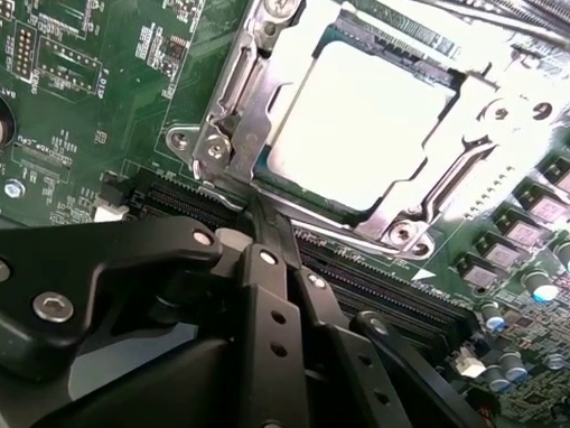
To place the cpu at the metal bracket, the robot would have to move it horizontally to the left in the image.
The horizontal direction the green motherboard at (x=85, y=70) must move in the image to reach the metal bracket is right.
